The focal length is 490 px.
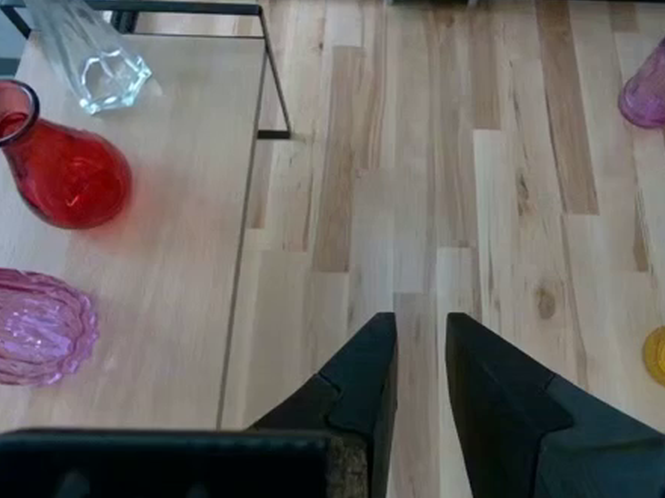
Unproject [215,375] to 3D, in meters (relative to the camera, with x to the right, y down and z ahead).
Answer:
(-0.074, 0.081, 0.324)

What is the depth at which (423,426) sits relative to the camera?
43.9 centimetres

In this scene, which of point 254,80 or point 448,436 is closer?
point 254,80

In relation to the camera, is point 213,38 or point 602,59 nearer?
point 213,38

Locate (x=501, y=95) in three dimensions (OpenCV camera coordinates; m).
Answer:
(0.199, -0.181, 0.559)

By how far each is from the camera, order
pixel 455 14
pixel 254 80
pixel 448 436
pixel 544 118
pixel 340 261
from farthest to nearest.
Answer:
pixel 455 14, pixel 544 118, pixel 340 261, pixel 448 436, pixel 254 80

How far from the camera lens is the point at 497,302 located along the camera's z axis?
0.474 m

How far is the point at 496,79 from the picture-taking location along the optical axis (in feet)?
1.862

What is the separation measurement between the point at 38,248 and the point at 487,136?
0.439 m

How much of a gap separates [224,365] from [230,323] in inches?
1.13

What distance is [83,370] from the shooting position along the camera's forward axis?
330 millimetres

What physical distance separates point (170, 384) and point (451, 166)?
0.359 m

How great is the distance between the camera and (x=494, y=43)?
58.7 cm

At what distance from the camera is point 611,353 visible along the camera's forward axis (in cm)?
44.8

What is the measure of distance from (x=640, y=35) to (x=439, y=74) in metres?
0.268

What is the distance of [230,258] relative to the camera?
13.87 inches

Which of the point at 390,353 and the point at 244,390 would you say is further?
the point at 244,390

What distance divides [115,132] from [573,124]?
1.545 ft

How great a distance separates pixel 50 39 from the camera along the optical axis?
0.364 meters

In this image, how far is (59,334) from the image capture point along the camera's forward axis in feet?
1.031

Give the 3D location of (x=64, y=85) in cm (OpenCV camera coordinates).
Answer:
(-21.2, -13.1, 41.1)

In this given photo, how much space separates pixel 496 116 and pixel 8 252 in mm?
480

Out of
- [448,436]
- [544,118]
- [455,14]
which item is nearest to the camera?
[448,436]
